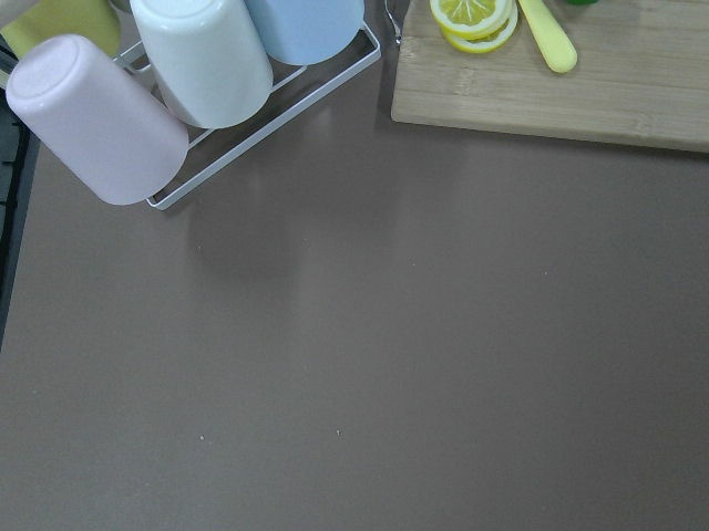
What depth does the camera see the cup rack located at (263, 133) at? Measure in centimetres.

42.2cm

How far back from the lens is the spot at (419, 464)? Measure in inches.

15.2in

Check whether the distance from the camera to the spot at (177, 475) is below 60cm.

yes

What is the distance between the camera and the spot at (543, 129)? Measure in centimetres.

39.0cm

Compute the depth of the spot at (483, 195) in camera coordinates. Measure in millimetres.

401mm

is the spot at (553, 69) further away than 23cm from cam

yes

